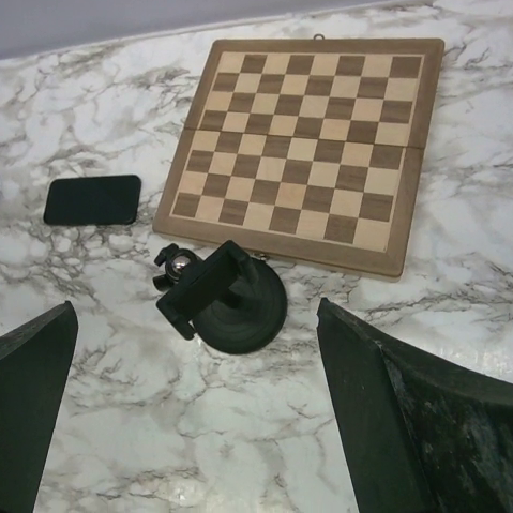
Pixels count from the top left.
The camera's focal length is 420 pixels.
[INFO] end effector lateral offset to the chessboard at (299, 156): Right: 11 cm.
[INFO] forward distance from the jaw tips along the tool axis to the chessboard at (299, 156): 32 cm.
